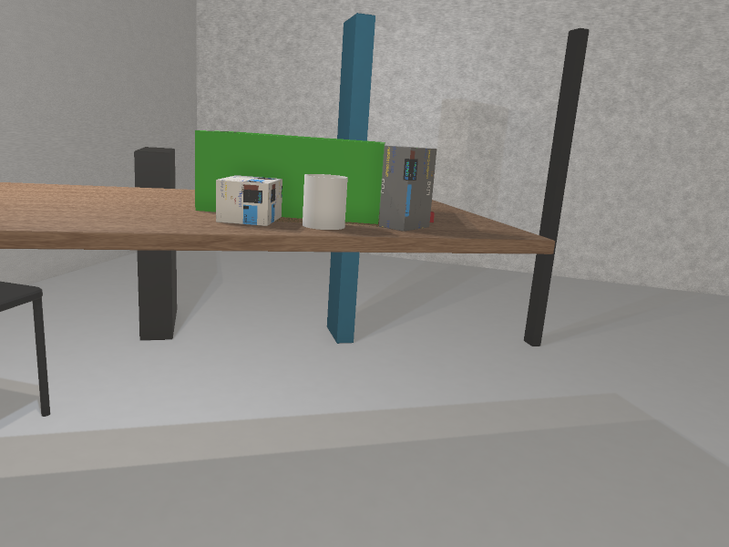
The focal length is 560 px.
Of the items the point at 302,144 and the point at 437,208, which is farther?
the point at 437,208

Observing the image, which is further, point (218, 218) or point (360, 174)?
point (360, 174)

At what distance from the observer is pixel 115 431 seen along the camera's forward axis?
74.44 inches

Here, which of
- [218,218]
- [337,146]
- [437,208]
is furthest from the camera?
[437,208]

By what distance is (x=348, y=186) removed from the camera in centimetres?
118.9

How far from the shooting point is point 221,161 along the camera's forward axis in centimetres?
118.9

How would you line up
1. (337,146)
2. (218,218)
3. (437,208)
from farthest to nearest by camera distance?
1. (437,208)
2. (337,146)
3. (218,218)

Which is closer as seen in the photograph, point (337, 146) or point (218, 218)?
point (218, 218)

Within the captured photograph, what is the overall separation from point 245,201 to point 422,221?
37.0 cm

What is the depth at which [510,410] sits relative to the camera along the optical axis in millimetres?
2239

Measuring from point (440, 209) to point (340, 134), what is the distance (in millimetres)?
1334

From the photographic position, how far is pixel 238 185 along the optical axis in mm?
1070

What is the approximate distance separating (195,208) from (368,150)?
1.302 feet

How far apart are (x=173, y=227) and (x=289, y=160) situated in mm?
299

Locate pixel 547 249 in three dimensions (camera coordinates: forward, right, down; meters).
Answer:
(1.159, 0.380, -0.050)

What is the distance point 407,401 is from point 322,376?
40.4 cm

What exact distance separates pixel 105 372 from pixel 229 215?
1.574 m

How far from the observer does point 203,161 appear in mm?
1190

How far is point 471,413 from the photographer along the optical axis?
7.196 ft

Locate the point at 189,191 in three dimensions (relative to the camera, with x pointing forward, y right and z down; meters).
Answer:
(1.538, -0.484, -0.225)

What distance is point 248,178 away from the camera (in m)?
1.146

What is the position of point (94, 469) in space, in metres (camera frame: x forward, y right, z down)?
(1.679, -0.813, 0.591)

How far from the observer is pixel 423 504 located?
64.01 inches
